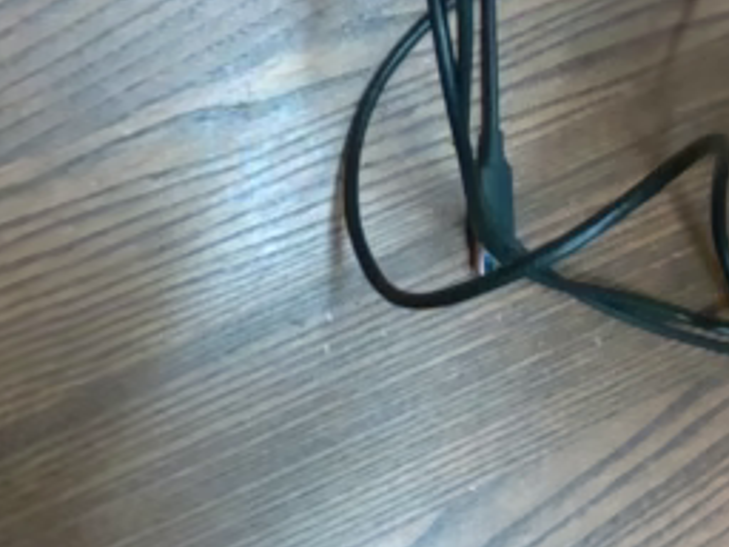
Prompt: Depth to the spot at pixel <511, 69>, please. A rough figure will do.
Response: ~32cm

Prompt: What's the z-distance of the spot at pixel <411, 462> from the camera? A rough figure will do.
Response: ~32cm

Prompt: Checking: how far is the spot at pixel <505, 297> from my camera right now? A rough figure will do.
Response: ~32cm

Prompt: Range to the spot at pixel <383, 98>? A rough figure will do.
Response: ~31cm

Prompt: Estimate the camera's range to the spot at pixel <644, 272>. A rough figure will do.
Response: ~33cm

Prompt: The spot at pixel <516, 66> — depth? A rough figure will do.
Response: ~32cm

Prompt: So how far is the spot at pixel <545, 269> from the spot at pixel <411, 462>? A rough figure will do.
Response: ~8cm

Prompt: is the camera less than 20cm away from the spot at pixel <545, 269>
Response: nope

